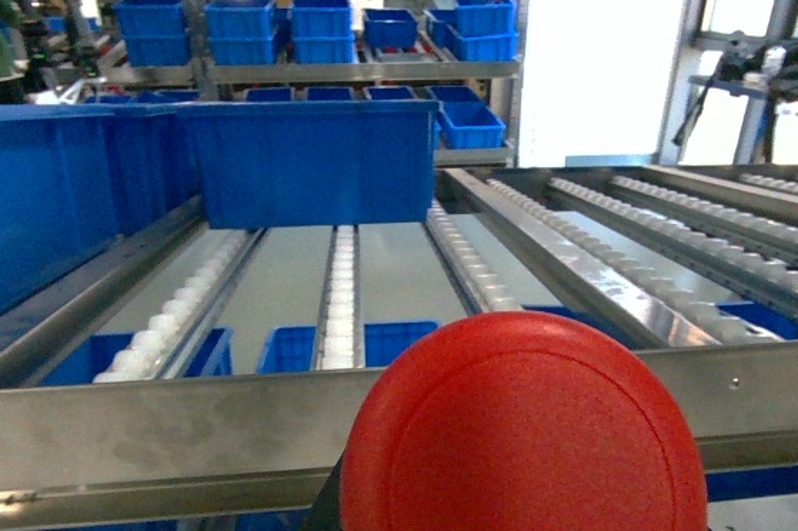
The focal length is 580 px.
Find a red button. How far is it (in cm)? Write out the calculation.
Location: (523, 474)
Opposite edges: (343, 466), (700, 466)
Size in pixels = 700 - 343 = 357 px
Actual size: about 4.1 cm
Distance = focal length * actual size / size in pixels = 580 * 4.1 / 357 = 6.7 cm
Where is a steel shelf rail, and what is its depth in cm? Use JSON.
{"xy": [140, 433], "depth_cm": 34.2}
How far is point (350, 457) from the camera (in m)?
0.07
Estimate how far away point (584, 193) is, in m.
1.14
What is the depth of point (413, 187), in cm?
85.3
